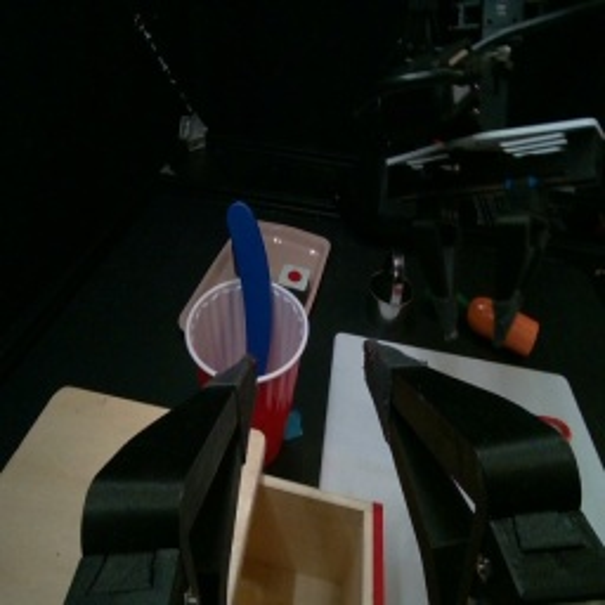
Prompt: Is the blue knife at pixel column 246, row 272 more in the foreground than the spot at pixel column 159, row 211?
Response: yes

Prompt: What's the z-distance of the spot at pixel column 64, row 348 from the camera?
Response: 14.9 inches.

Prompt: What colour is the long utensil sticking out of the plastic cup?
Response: It is blue.

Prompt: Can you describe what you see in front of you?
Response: Between my dark gripper fingers I see a dark work surface with a cup holding a long utensil, an open wooden box, flat boards, a shallow tray and a small metal cup, with another robot arm at the upper right.

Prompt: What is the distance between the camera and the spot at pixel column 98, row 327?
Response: 15.7 inches or so.

